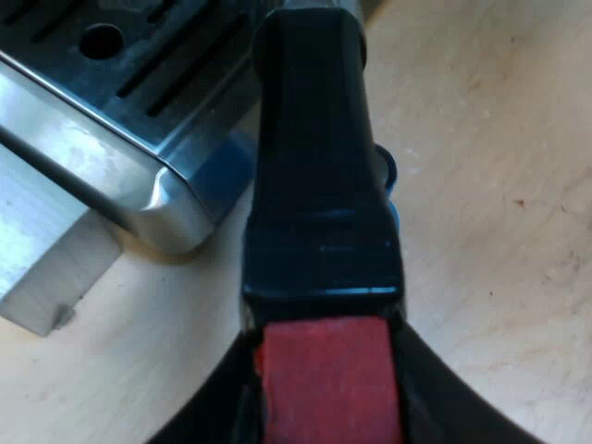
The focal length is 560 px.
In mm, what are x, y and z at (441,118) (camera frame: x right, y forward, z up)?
(74, 300, 63)

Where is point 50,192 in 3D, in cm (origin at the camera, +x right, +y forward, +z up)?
(-9.8, 22.0, 1.7)

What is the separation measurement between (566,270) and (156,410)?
19.8 centimetres

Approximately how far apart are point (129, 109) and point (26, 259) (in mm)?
71

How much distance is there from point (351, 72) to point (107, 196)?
14.2 centimetres

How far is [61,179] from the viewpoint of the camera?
0.230m

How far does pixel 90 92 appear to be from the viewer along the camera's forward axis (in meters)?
0.231

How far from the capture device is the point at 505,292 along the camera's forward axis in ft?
0.866

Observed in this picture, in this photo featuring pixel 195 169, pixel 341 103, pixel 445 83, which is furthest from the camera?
pixel 445 83

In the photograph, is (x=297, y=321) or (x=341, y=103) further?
(x=341, y=103)

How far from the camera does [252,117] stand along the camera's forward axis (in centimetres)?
24.2

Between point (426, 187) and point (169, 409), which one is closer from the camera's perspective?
point (169, 409)

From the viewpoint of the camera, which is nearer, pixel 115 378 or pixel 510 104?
pixel 115 378

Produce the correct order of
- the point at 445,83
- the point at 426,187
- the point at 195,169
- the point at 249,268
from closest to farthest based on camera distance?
the point at 249,268
the point at 195,169
the point at 426,187
the point at 445,83

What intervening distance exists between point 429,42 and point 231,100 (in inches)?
5.54

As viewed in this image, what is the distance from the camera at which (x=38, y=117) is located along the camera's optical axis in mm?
230

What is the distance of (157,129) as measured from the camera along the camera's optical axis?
227 millimetres

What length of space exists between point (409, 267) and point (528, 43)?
15.5 cm

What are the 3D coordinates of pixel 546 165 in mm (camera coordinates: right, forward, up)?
(125, 291, 37)

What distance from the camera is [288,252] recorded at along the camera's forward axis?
8.8 centimetres

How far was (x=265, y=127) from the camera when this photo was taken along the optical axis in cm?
10.6

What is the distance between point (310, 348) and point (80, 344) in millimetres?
194

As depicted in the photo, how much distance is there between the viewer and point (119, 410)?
239 millimetres
